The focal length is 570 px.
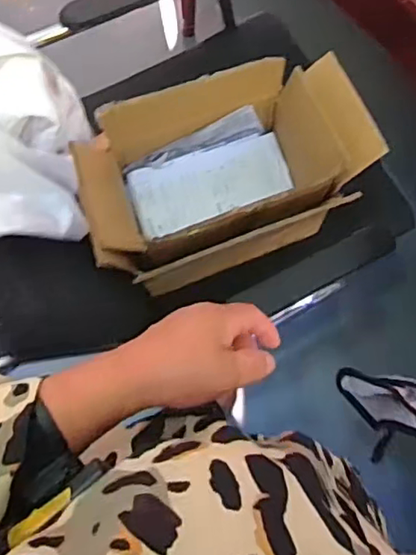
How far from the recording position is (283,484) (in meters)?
0.307

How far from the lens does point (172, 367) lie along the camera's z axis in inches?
15.59

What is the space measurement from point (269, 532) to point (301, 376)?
1.093 meters

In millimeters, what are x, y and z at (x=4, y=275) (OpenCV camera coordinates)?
(-207, -8, 603)

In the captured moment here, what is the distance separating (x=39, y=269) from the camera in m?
0.656

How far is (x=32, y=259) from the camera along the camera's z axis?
64.3cm

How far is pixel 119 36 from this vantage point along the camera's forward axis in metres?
1.470

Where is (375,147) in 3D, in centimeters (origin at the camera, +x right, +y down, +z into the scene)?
(20.8, -16.4, 68.8)

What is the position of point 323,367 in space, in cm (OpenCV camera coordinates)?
(25.7, 18.4, 132.9)

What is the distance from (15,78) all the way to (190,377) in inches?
13.35

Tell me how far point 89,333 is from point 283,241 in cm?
31.7

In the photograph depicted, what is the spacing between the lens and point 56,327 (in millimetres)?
691

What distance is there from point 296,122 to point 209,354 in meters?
0.468

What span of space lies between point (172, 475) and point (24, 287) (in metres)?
0.388

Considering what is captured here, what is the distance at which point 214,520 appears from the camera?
27.5cm

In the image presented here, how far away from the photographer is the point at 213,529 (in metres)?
0.269

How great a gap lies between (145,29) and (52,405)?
1318mm

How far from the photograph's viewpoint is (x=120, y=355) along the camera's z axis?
394 millimetres
